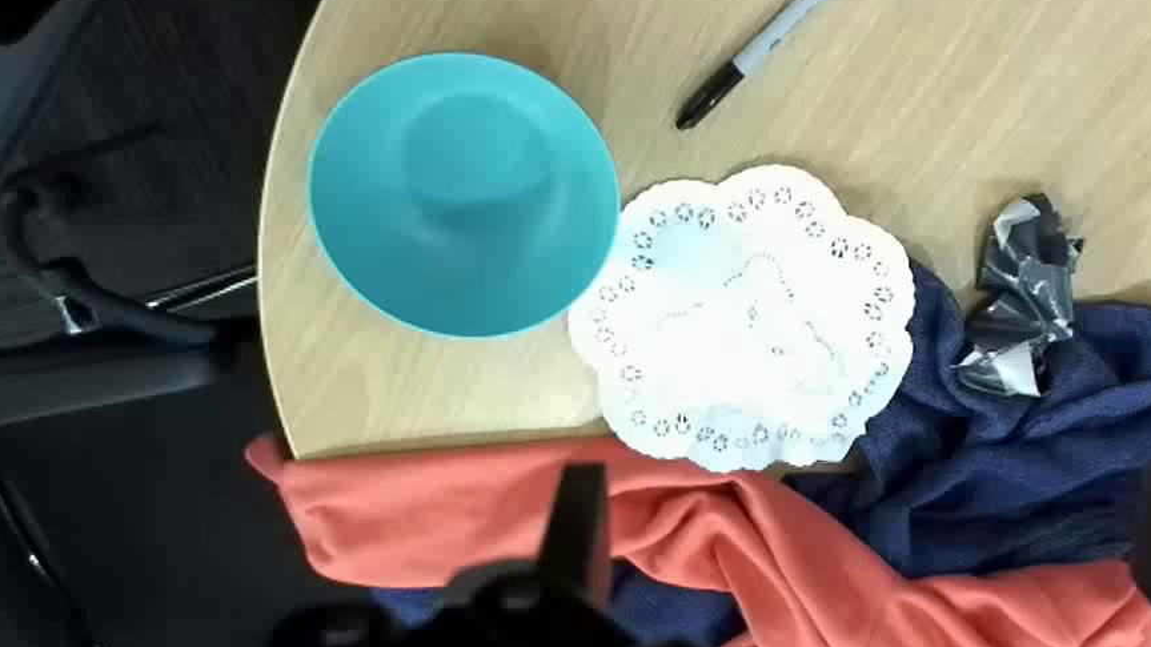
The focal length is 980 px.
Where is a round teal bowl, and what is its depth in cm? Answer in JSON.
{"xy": [461, 163], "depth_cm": 59.4}
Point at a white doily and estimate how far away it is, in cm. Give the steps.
Pixel: (740, 316)
Endpoints: (570, 332), (912, 304)
Size in the image = √((912 - 570)² + (332 - 304)²) = 343 px
Real size ≈ 23.2 cm
Distance from the camera = focal length × real size / size in the image = 980 × 23.2 / 343 = 66.3 cm
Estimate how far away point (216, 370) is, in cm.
81.7
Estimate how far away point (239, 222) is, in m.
1.350
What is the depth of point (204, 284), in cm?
135.0
